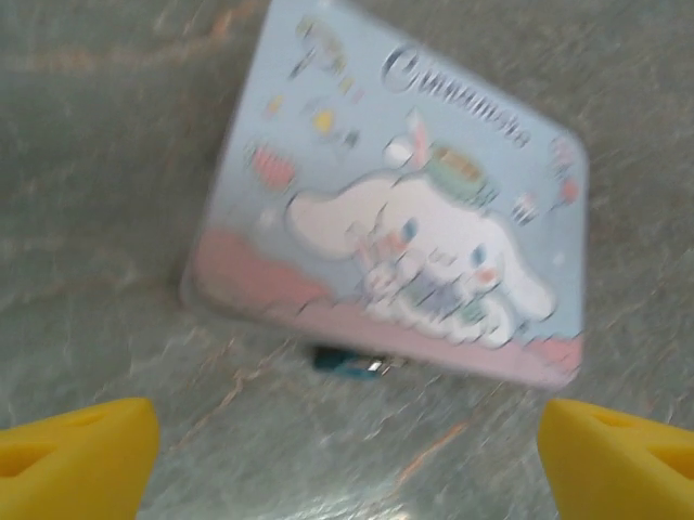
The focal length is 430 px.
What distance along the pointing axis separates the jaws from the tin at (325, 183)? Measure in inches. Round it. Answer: 3 in
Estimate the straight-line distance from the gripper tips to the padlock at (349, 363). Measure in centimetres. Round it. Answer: 11 cm
